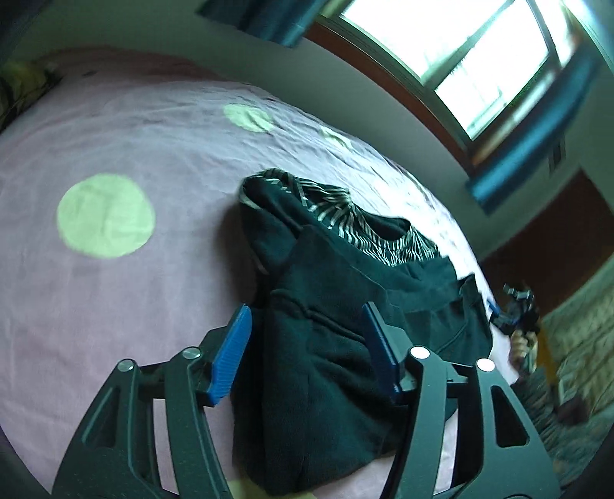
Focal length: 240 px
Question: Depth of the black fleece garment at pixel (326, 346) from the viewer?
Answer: 0.155 meters

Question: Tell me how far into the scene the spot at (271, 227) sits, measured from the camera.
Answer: 0.201 meters

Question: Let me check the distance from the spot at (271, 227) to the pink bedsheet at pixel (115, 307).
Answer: 0.145 meters

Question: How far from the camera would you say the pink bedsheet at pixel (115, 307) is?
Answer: 0.125 meters

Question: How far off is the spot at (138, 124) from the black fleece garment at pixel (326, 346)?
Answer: 0.352 meters

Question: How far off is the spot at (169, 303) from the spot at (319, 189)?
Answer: 0.253 meters

